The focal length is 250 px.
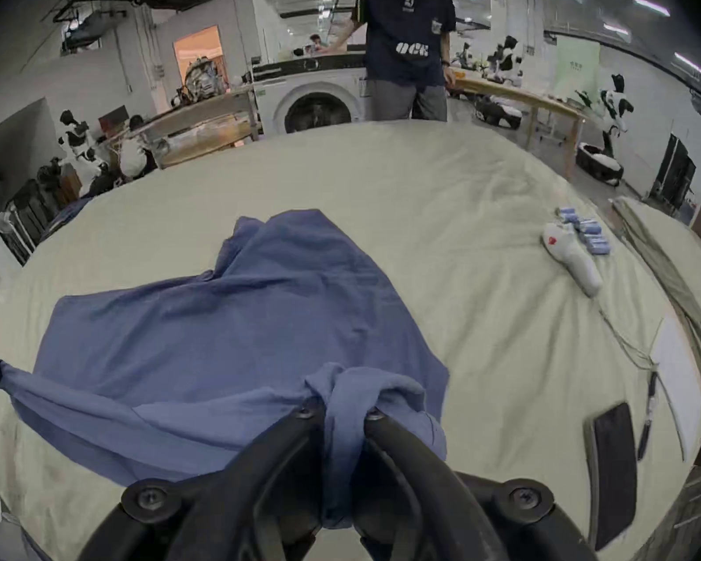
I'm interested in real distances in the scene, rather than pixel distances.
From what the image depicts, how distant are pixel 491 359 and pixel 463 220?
0.224m

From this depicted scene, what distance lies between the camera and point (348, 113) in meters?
1.126

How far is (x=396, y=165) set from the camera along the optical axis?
0.490 metres

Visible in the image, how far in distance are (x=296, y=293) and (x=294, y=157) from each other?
441 mm

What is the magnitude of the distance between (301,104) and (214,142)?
2.220ft

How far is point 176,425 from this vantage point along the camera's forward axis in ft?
0.469

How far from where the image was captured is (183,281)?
29.1cm

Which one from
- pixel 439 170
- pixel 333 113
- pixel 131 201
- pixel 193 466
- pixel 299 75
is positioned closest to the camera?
pixel 193 466

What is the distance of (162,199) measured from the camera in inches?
19.81

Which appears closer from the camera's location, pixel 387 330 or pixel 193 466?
pixel 193 466

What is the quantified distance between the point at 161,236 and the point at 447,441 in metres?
0.543

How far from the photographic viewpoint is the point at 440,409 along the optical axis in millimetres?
188

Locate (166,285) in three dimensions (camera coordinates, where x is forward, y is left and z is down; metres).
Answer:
(0.290, 0.257, 0.005)

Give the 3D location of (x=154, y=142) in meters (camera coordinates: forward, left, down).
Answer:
(1.184, 1.314, -0.966)

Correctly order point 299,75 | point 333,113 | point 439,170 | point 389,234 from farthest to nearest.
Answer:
point 333,113 → point 299,75 → point 439,170 → point 389,234

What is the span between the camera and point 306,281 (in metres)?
0.278

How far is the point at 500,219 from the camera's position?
1.175 feet

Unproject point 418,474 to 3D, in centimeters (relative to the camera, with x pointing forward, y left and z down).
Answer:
(6.1, -2.2, 6.0)

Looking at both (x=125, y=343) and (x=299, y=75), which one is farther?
(x=299, y=75)

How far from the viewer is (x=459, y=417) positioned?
0.605 ft

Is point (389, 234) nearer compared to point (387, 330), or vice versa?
point (387, 330)

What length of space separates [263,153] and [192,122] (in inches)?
39.06

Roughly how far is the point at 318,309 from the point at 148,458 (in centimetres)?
22.2
